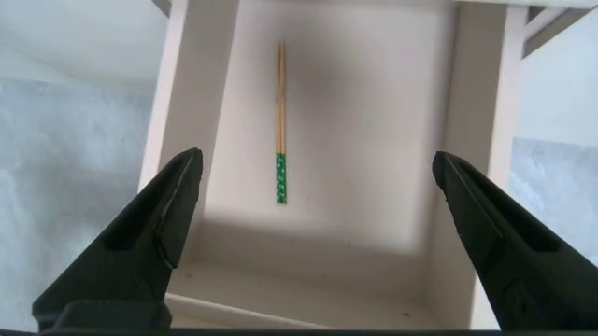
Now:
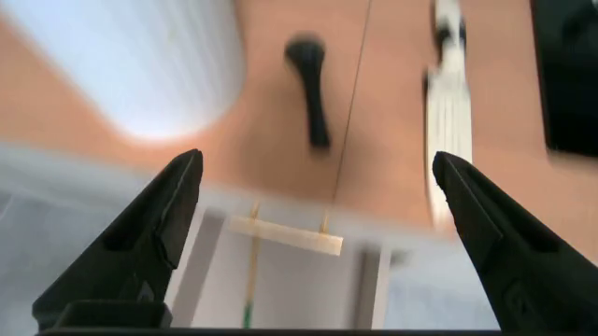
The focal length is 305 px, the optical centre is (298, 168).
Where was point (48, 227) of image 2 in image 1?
[48, 115]
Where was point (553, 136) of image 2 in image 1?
out of view
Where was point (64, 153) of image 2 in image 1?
out of view
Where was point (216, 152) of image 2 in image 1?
out of view
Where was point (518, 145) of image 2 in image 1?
out of view
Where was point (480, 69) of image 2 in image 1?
out of view
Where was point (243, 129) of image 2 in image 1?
out of view
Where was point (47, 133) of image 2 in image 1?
out of view
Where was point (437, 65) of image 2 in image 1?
out of view
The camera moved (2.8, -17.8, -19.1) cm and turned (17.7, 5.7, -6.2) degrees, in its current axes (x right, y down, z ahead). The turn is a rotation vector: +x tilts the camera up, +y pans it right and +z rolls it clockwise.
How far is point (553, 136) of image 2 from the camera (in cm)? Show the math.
Match in image 1: out of view, so can't triangulate
Depth by eye ≈ 32.1 cm
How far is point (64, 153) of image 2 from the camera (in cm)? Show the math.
Match in image 1: out of view, so can't triangulate
Depth by eye ≈ 30.8 cm
